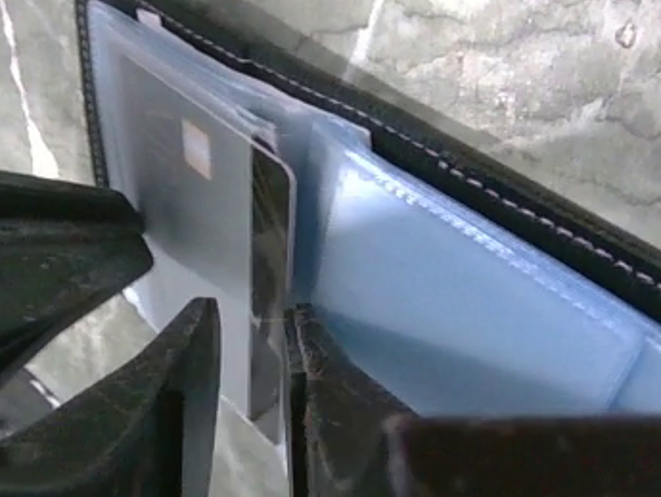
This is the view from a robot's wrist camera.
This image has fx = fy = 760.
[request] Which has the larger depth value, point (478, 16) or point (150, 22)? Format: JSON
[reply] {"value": "point (150, 22)"}
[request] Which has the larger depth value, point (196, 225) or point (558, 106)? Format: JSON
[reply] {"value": "point (196, 225)"}
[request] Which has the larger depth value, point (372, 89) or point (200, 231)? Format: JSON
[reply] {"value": "point (200, 231)"}
